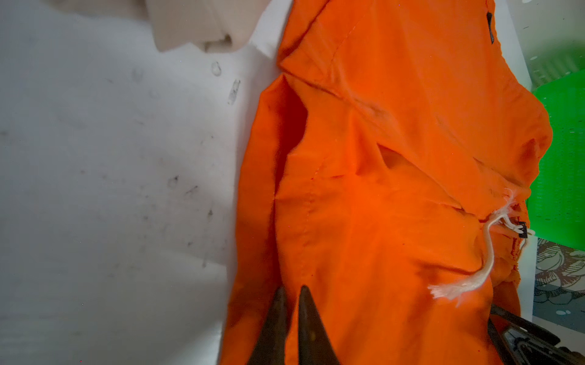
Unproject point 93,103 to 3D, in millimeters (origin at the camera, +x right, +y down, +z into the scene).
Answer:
(-64, -23, 66)

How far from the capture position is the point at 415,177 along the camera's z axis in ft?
0.437

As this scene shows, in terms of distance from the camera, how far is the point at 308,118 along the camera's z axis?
97mm

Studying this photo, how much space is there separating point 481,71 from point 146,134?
364 millimetres

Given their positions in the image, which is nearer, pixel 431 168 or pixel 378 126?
pixel 378 126

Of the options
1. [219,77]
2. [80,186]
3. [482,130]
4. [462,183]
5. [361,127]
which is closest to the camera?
[80,186]

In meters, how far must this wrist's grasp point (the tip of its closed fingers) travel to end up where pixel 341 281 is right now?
0.038

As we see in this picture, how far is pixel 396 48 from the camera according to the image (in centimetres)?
14.2

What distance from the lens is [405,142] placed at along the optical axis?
0.138 meters

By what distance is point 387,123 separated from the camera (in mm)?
130

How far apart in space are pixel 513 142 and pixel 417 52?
12.02 inches

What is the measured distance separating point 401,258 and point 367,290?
0.039 meters

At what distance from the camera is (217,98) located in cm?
8.7

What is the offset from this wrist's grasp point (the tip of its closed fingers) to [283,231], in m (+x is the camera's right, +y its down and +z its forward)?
(-0.003, -0.027, 0.005)

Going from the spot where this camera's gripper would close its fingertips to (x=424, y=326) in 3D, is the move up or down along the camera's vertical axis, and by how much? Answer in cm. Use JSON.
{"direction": "down", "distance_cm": 5.6}

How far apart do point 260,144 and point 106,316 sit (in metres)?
0.080

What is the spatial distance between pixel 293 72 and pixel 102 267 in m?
0.104

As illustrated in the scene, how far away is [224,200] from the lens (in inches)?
3.54

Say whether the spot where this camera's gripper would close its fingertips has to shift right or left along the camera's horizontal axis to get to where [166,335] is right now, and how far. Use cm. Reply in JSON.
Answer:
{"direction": "left", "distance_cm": 4.7}

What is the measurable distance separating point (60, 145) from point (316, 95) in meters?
0.097

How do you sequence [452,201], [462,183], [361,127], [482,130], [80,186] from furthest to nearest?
[482,130] > [462,183] > [452,201] > [361,127] > [80,186]

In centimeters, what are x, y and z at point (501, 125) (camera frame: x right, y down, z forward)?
(31.4, -7.3, 30.5)

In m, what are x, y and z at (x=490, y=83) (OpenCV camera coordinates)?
(0.266, -0.119, 0.275)

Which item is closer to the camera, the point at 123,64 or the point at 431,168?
the point at 123,64

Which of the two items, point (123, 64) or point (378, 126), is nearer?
point (123, 64)

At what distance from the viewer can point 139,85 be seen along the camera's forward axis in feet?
0.238

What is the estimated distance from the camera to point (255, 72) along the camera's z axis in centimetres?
9.5
